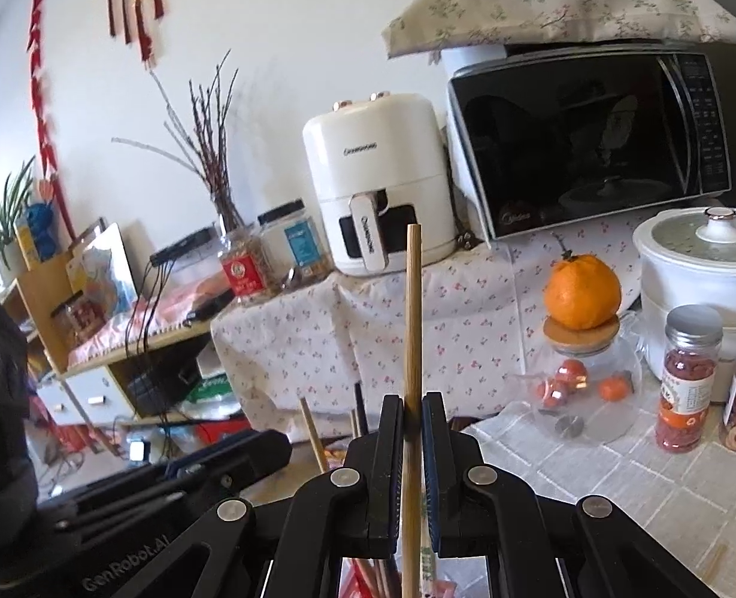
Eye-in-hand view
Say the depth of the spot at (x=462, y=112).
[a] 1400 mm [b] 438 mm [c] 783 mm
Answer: [b] 438 mm
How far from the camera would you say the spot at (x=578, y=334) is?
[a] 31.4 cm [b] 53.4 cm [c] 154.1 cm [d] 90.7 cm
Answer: [a] 31.4 cm
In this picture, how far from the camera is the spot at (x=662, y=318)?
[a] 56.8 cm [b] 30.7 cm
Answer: [b] 30.7 cm
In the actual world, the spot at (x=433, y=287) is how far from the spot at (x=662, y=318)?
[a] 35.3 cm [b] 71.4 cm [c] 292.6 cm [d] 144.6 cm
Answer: [a] 35.3 cm
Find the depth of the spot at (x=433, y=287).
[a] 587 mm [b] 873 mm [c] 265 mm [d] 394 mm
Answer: [a] 587 mm
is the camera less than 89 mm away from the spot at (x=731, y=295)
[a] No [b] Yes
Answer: [a] No
